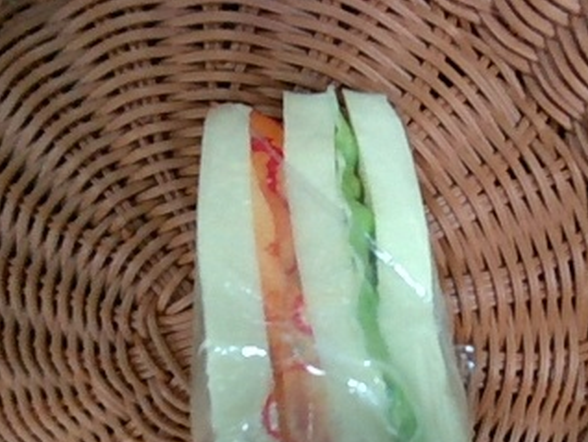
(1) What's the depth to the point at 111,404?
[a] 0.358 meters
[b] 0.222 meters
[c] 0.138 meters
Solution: b
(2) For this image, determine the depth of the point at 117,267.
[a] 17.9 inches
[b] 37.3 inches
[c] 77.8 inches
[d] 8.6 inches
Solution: d
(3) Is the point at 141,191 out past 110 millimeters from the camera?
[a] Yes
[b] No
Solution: a
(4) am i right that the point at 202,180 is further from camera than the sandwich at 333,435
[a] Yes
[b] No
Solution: a
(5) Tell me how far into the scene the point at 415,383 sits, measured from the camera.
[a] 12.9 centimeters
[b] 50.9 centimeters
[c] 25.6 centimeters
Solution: a
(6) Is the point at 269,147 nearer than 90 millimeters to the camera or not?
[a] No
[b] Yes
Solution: a
